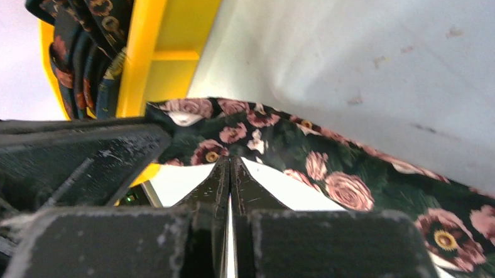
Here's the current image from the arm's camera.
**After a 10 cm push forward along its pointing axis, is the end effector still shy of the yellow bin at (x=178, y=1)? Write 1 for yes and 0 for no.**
0

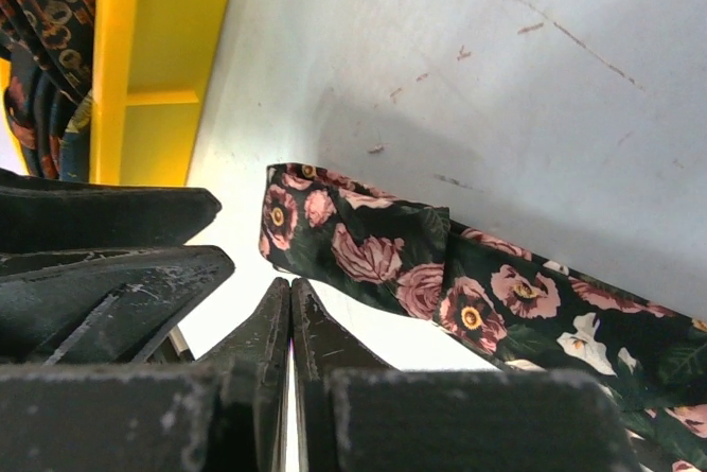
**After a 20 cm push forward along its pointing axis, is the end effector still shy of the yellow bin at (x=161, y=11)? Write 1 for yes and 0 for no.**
0

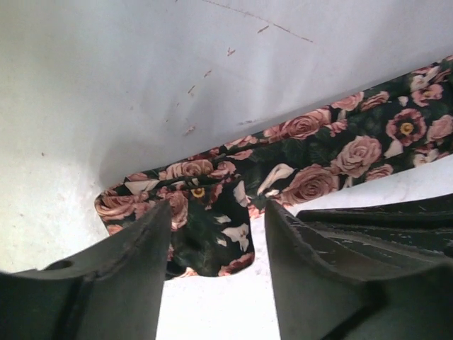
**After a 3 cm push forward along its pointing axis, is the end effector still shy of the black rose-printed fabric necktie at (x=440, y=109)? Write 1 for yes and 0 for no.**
1

